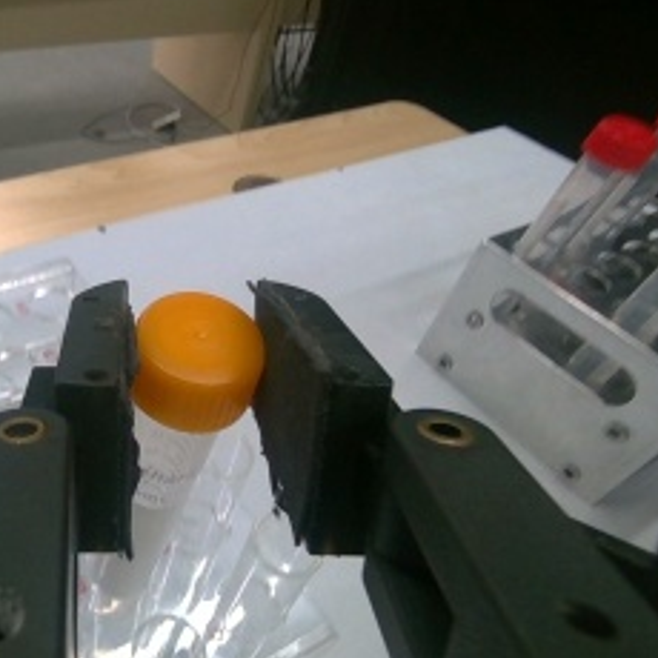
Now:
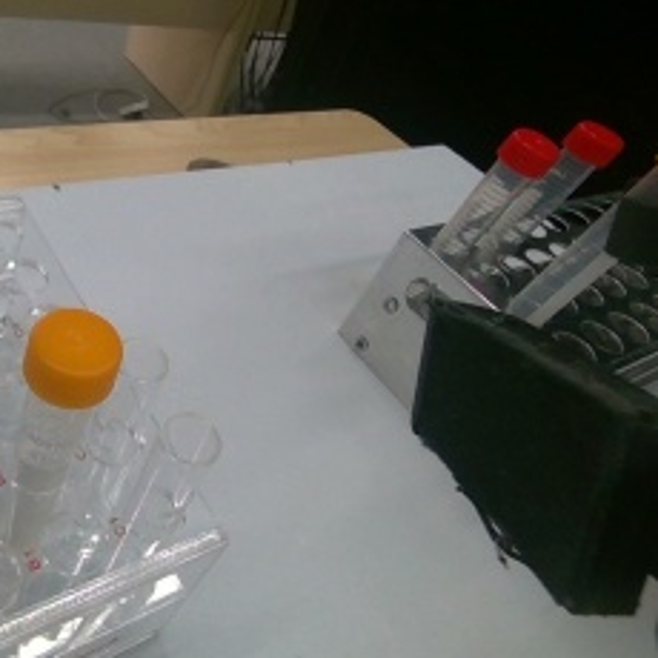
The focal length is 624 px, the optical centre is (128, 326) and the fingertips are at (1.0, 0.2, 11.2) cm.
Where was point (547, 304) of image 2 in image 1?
out of view
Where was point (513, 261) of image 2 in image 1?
[609, 256]
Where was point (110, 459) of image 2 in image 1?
[197, 548]
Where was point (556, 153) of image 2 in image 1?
[652, 138]
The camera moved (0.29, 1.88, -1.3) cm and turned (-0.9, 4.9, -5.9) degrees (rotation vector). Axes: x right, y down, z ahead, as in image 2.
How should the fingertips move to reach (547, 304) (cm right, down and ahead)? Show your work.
Same point in image 1: out of view, so can't triangulate
Depth by eye ≈ 26.1 cm
Right of the camera ≈ 17.8 cm
Down from the camera ≈ -0.9 cm
From the fingertips = (right, down, depth) - fingertips = (17.8, -0.9, 26.1) - (1.0, 0.2, 11.2) = (16.8, -1.1, 14.9) cm
Is that point where the fingertips would close? no
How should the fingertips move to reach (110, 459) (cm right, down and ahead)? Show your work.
Same point in image 1: (197, 548)
Lens distortion: small
With the camera's turn undone = (197, 548) rotated by (0.9, -4.9, 5.9) degrees = (121, 539)
Disparity in y = 539 - 459 = 80 px
Pixels from centre = 539 - 326 = 213 px
Depth = (focal length · move down - pixels from centre · move ahead) / disparity = (624 · 1.88 - 213 · (-1.3)) / 80 = (1173.12 - (-276.9)) / 80 = 1450.02 / 80 = 18.1 cm
Right of the camera = (x - centre x) · depth / focal length = (110 - 128) · 18.1 / 624 = -0.5 cm
Down from the camera = (y - centre y) · depth / focal length = (459 - 326) · 18.1 / 624 = 3.9 cm
From the fingertips = (right, down, depth) - fingertips = (-0.5, 3.9, 18.1) - (1.0, 0.2, 11.2) = (-1.5, 3.7, 6.9) cm
Is that point where the fingertips would close? no
